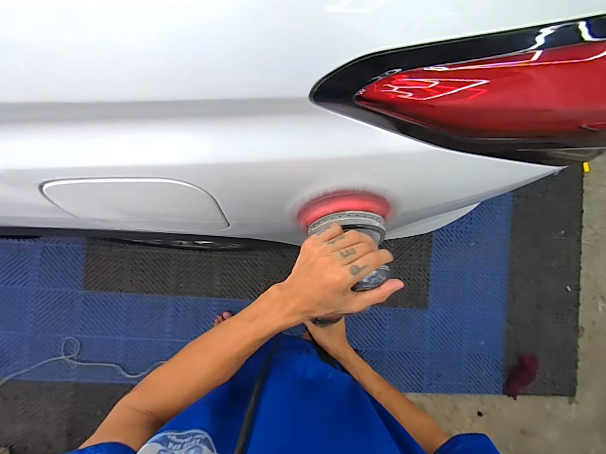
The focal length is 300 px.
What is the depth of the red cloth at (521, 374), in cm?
145.1
